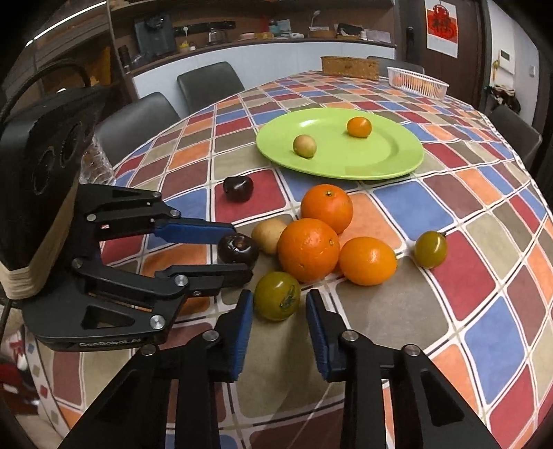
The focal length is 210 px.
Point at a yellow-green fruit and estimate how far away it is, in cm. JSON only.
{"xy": [277, 290], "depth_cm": 11.2}
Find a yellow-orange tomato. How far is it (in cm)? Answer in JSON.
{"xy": [359, 126], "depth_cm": 24.3}
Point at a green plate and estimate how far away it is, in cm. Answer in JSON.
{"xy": [392, 152], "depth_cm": 22.2}
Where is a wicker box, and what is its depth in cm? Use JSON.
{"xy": [337, 66], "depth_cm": 66.7}
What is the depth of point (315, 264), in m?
0.119
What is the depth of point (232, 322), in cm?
8.8
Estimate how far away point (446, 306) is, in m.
0.111
